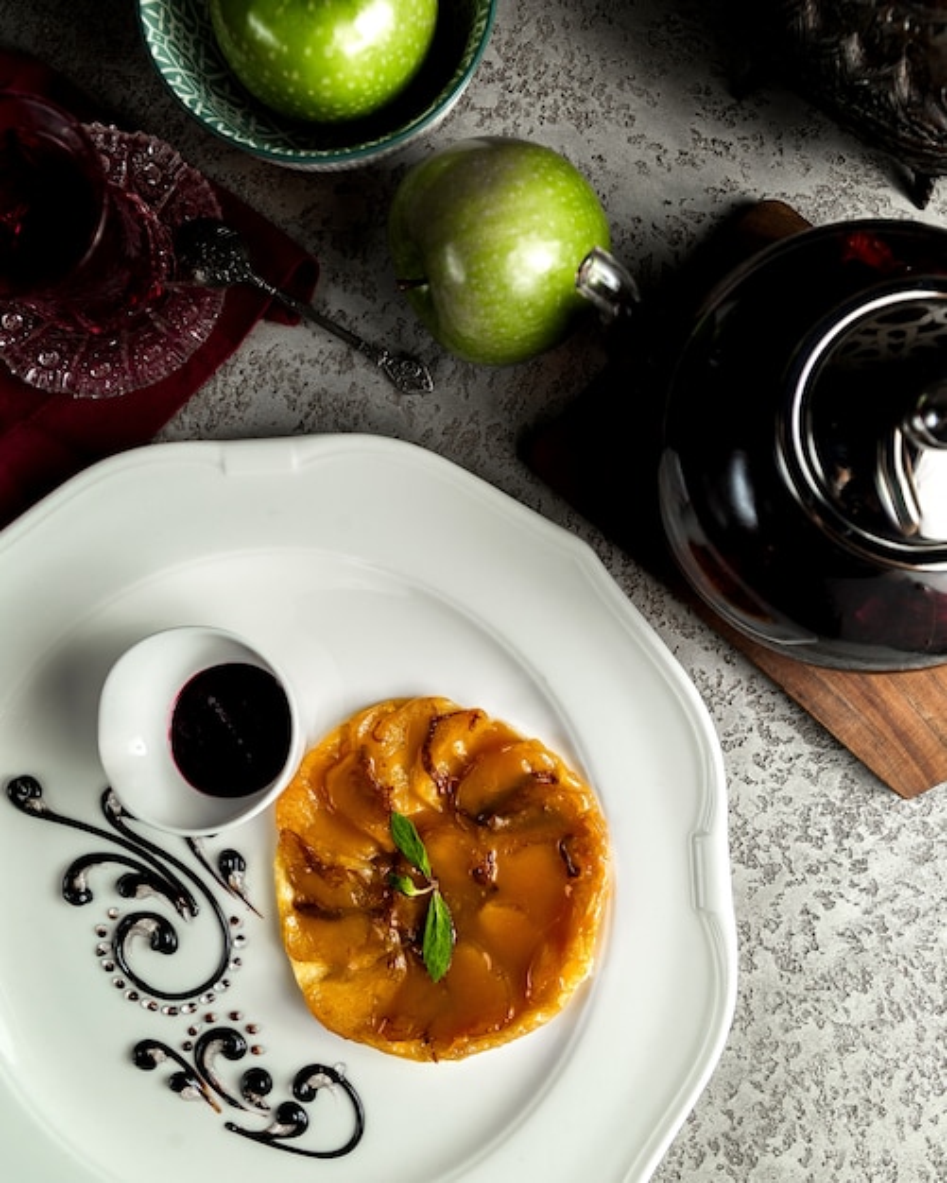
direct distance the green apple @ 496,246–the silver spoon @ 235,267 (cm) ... 9.9
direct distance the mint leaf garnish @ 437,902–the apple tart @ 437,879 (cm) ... 1.3
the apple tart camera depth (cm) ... 66.0
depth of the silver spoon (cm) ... 65.3
